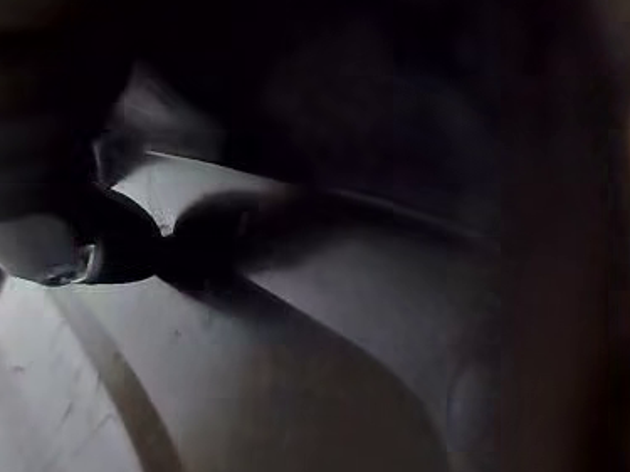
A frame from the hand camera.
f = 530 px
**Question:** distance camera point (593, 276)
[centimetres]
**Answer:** ~8.9 cm

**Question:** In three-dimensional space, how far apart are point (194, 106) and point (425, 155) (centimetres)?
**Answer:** ~4.8 cm

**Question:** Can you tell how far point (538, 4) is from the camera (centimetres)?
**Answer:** ~10.4 cm

